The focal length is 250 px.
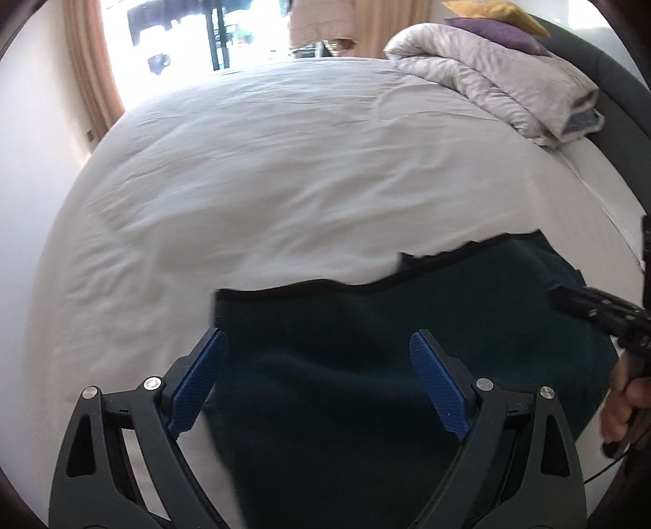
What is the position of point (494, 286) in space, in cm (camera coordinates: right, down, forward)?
(18.4, 2.4, 21.6)

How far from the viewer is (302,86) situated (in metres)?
0.593

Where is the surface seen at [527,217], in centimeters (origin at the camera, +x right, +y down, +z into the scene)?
(36.0, -8.0, 31.8)

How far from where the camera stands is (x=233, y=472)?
5.20 inches

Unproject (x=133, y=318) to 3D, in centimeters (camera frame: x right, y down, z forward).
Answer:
(-18.8, 5.5, 20.1)

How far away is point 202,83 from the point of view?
2.259ft

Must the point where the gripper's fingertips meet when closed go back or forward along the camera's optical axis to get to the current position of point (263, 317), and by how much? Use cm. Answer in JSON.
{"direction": "forward", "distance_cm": 7.2}

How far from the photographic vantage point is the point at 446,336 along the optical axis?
7.55 inches

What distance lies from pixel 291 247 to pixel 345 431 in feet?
0.597

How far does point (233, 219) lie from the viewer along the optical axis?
11.01 inches

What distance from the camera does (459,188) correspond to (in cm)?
33.7

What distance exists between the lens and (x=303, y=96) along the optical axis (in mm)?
533

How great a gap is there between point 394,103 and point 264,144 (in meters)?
0.394

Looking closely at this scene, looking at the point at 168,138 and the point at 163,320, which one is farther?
the point at 168,138

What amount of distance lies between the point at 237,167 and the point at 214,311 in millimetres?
229

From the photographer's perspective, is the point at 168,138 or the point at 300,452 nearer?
the point at 300,452

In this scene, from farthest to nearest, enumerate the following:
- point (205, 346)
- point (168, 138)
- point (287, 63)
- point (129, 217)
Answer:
1. point (287, 63)
2. point (168, 138)
3. point (129, 217)
4. point (205, 346)

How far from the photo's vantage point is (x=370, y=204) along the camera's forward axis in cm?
30.1

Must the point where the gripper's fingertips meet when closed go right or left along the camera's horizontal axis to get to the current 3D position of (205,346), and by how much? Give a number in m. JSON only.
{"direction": "left", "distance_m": 0.047}

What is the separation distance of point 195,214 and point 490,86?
1.095m

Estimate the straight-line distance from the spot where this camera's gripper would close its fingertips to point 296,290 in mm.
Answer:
89

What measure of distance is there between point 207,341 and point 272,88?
723 millimetres

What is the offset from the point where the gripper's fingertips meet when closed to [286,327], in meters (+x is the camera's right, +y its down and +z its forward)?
(-0.026, 0.017, 0.068)

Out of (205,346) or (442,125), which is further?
(442,125)

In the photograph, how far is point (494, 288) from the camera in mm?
215

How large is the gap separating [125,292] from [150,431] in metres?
0.241

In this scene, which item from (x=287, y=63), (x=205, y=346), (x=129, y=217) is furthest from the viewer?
(x=287, y=63)
